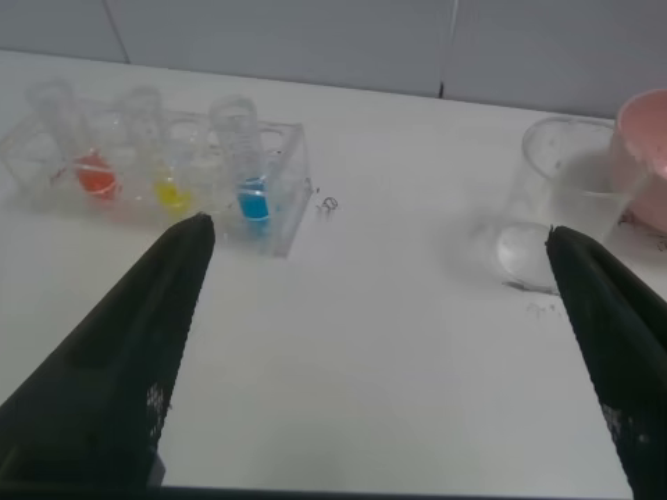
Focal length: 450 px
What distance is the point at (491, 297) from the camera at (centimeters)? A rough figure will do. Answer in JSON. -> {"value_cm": 34}
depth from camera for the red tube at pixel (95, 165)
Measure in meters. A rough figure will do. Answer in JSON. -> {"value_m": 0.38}
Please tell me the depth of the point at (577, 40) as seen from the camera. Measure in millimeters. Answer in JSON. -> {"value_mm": 430}
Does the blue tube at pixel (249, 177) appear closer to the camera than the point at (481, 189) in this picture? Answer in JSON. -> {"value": true}
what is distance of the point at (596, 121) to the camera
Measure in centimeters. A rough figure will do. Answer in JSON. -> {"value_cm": 48}
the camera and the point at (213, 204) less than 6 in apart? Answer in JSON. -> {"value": false}
